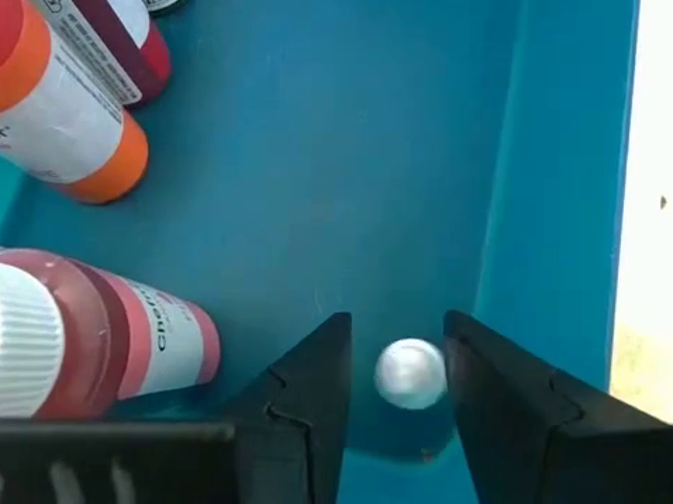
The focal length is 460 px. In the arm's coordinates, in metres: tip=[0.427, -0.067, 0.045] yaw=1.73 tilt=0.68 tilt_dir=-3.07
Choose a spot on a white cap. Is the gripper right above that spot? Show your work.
White cap: at (409, 373)
Spot straight below the gripper: (399, 337)
Error right in the picture ≈ 0.002 m
Error up in the picture ≈ -0.009 m
Picture right, in the arm's axes = (cos(yaw), sin(yaw)) = (cos(1.73), sin(1.73)) = (-0.159, 0.987)
Picture up, in the arm's axes = (-sin(yaw), cos(yaw)) = (-0.987, -0.159)
Move = error right × picture right + error up × picture up = 0.002 × (-0.159, 0.987) + (-0.009) × (-0.987, -0.159) = (0.009, 0.003) m
Goal = tip + move = (0.427, -0.067) + (0.009, 0.003) = (0.436, -0.064) m
Distance to move = √(0.009² + 0.003²) = 0.009 m
Lined up (within 0.02 m)? 0.009 < 0.02, so yes
